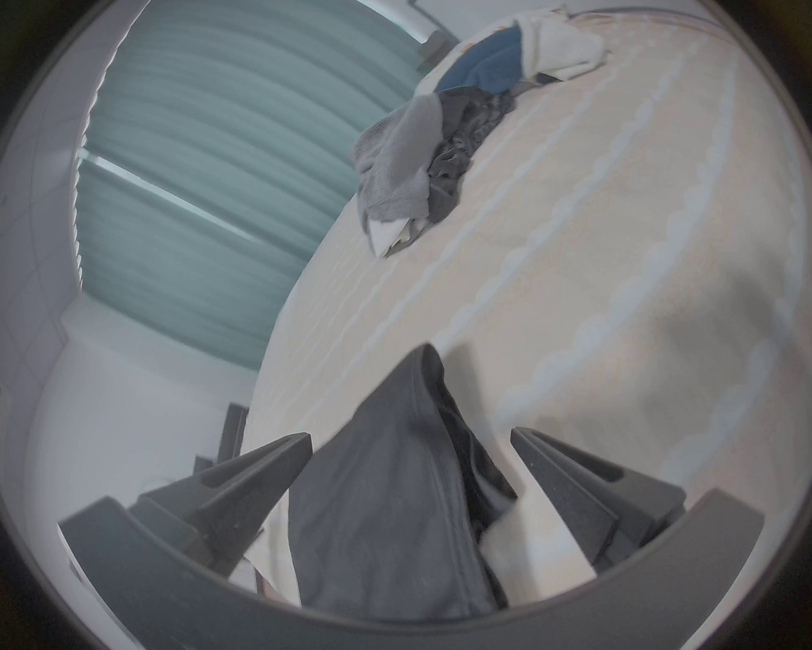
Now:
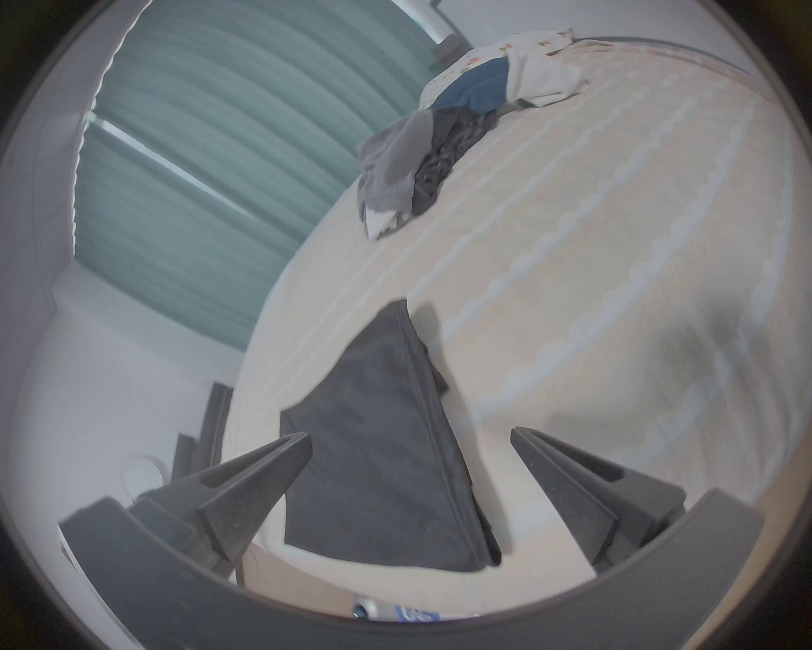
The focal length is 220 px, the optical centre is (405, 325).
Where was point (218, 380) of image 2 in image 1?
[234, 401]
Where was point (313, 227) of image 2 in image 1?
[318, 244]
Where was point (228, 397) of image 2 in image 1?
[244, 418]
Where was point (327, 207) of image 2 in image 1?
[331, 222]
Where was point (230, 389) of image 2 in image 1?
[246, 409]
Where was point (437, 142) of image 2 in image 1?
[449, 129]
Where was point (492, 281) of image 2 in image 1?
[579, 325]
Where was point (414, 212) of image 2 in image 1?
[432, 218]
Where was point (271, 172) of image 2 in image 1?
[270, 192]
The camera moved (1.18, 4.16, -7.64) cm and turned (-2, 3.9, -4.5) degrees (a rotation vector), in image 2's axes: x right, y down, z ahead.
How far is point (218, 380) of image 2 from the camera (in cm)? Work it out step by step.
Match in image 1: (234, 401)
Lens distortion: too large to triangulate
Depth ≈ 192.0 cm
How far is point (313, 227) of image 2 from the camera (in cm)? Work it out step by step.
Match in image 1: (318, 244)
Lens distortion: too large to triangulate
Depth ≈ 150.6 cm
